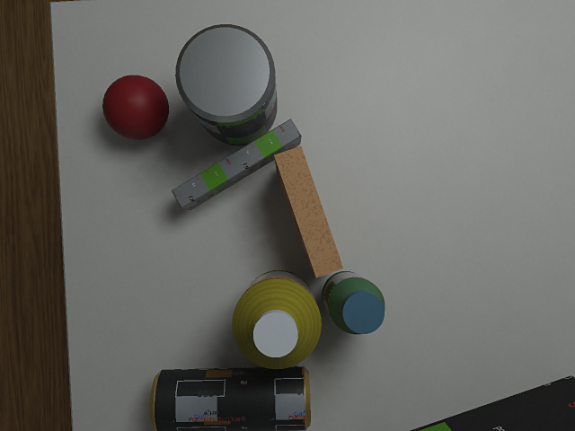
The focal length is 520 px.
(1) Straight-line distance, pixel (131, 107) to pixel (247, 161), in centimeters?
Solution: 10.6 centimetres.
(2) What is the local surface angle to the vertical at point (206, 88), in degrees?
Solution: 90°.
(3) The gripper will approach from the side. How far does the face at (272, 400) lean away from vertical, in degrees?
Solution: 75°.
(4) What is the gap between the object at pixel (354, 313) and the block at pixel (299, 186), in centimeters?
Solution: 1.0 centimetres.
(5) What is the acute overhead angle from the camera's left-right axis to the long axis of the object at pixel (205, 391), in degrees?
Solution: 1°.
